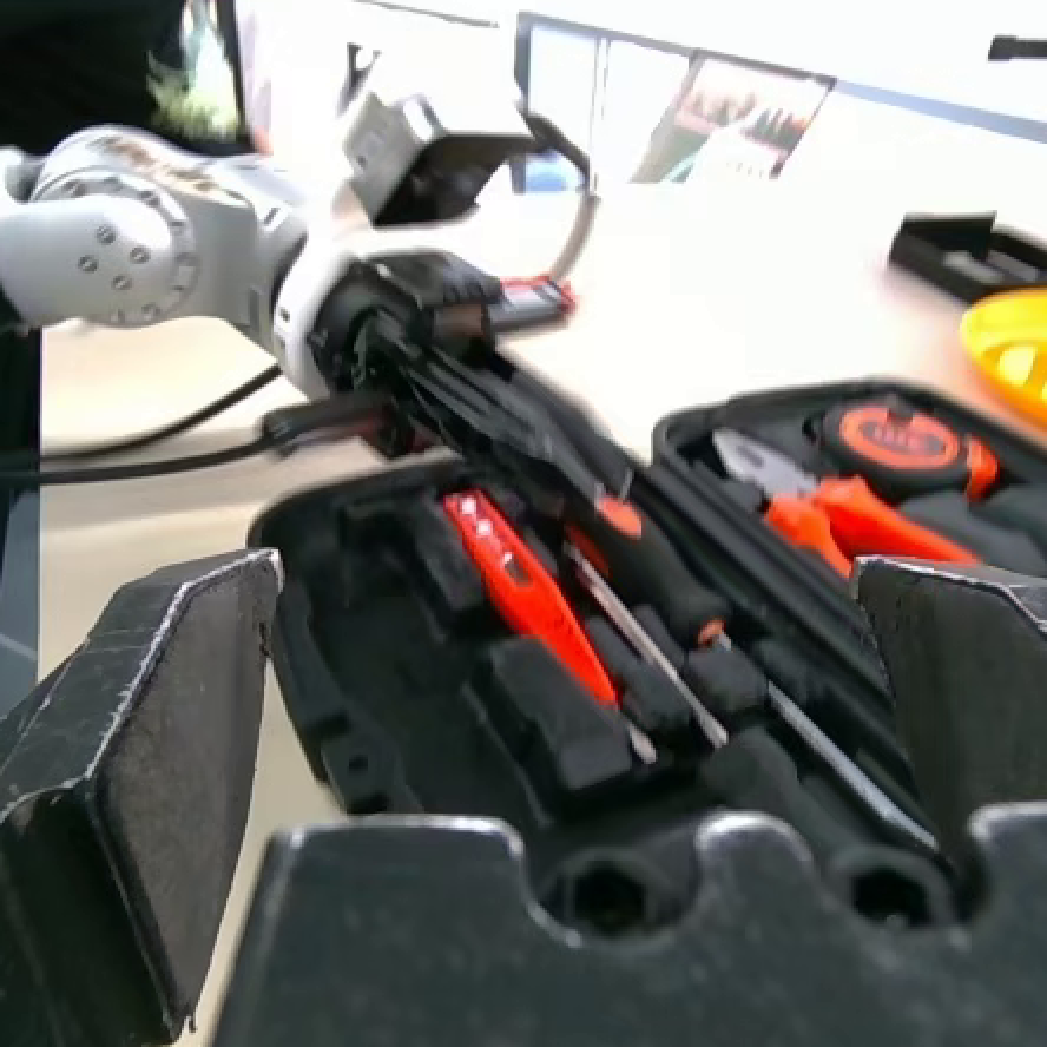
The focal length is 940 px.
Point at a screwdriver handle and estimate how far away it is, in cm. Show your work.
Pixel: (621, 541)
Endpoints: (624, 596), (673, 548)
Size in the image = sqrt((673 - 624)^2 + (596 - 548)^2) = 69 px
Physical size ≈ 2.2 cm
Depth = focal length * physical size / size in the image = 940 * 2.2 / 69 = 30.0 cm
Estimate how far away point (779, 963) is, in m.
0.044
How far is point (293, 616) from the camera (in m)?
0.262
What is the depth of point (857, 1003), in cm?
4.2
